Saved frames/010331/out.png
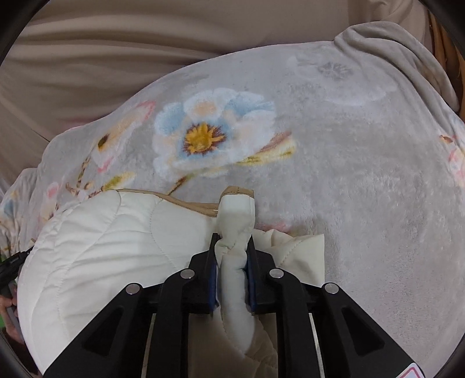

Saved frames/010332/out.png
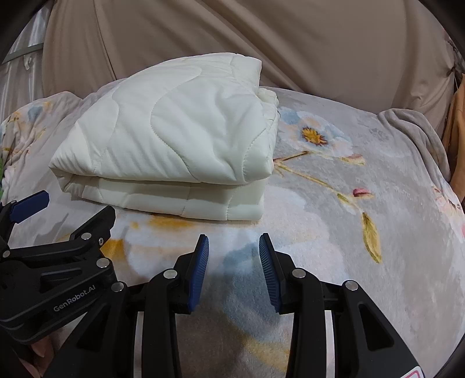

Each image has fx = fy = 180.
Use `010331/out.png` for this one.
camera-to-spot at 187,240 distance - 5.3 inches
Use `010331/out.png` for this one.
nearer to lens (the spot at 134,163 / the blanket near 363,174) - the blanket near 363,174
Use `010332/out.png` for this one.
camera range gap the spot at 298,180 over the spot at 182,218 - 1.8 inches
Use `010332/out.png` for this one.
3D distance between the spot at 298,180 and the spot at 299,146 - 3.2 inches
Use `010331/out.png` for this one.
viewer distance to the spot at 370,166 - 5.5 inches
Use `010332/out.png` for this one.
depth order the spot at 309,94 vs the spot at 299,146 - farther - the spot at 309,94
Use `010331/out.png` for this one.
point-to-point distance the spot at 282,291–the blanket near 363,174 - 5.5 inches
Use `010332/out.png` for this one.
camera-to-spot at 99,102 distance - 5.8 inches
